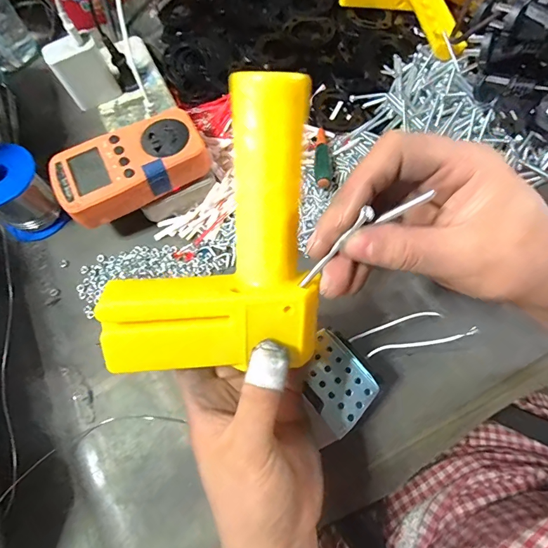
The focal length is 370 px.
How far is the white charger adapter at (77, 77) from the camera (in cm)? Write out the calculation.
Endpoints: (61, 38), (98, 106)
Physical size ≈ 7.7 cm
Size in pixels = √((98 − 61)² + (106 − 38)²) = 77 px
Depth = focal length × physical size / size in pixels = 370 × 7.7 / 77 = 37.0 cm
